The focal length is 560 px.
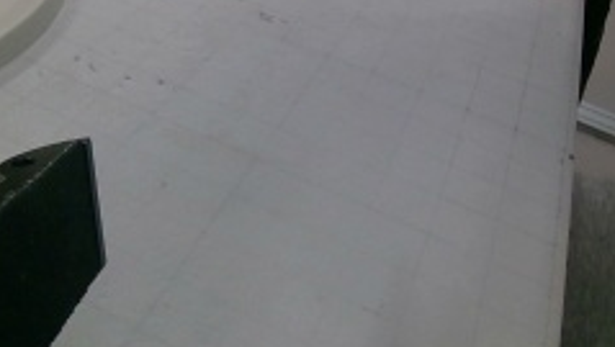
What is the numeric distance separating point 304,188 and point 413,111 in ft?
0.24

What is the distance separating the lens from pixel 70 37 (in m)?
0.25

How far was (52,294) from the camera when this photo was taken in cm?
8.5

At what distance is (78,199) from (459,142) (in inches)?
7.39

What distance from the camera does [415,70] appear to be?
278mm

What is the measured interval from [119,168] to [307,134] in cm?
7.6

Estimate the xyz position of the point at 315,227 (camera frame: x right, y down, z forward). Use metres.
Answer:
(0.003, 0.019, 0.204)

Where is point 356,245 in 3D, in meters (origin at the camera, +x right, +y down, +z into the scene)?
(0.017, 0.025, 0.202)

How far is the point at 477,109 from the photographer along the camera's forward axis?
0.27 metres

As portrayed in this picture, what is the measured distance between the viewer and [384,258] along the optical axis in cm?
20.1

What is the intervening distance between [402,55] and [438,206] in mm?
98

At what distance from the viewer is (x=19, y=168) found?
86 mm

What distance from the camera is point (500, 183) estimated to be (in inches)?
9.24

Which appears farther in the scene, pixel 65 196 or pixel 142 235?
pixel 142 235

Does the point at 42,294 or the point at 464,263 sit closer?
the point at 42,294

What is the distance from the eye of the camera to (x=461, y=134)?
25.1cm

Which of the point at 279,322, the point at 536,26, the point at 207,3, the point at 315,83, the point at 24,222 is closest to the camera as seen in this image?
the point at 24,222

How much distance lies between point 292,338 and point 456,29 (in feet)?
0.69

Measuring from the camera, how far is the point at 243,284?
18.5cm

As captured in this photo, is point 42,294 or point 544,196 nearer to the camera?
point 42,294

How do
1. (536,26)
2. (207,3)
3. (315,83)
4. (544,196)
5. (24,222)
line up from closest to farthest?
(24,222)
(544,196)
(315,83)
(207,3)
(536,26)

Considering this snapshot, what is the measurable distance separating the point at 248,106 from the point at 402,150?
2.71 inches

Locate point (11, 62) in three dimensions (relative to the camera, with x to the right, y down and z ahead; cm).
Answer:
(-12.6, -4.7, 23.5)
